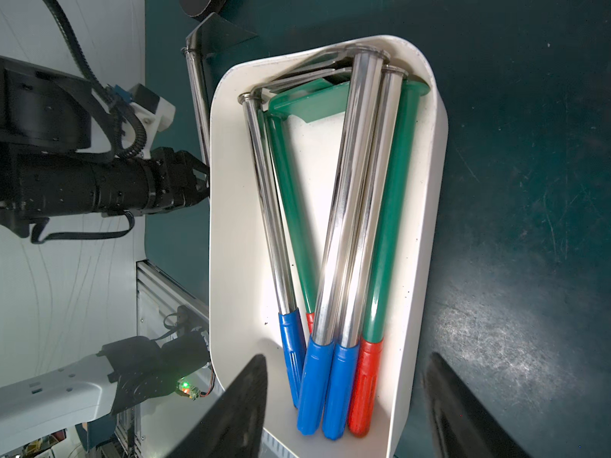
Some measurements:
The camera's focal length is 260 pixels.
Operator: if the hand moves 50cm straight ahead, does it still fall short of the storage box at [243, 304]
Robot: No
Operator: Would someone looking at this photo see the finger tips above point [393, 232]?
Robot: No
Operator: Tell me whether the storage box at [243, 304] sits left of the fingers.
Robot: Yes
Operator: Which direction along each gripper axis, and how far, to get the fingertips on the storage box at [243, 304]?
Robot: 13.7cm left / 17.1cm down / 21.8cm forward
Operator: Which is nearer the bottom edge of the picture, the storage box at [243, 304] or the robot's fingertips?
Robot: The robot's fingertips
